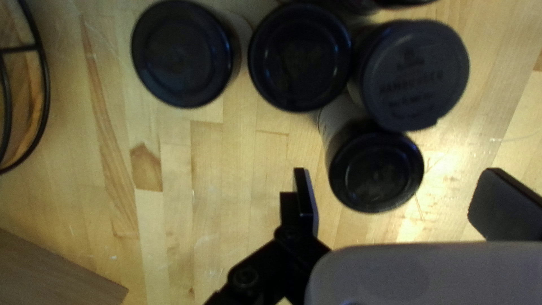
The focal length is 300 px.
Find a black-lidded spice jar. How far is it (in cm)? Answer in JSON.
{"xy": [407, 84], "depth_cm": 11.9}
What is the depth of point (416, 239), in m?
0.281
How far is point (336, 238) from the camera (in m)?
0.289
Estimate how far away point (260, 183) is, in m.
0.271
